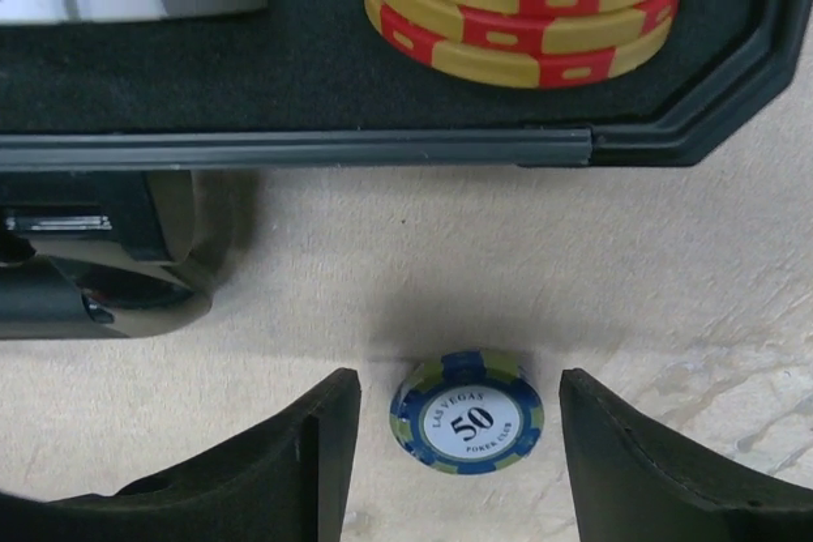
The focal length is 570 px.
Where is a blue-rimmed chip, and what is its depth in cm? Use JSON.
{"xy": [465, 408], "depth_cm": 15.6}
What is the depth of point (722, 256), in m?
0.15
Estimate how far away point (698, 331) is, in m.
0.16
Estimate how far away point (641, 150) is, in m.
0.08
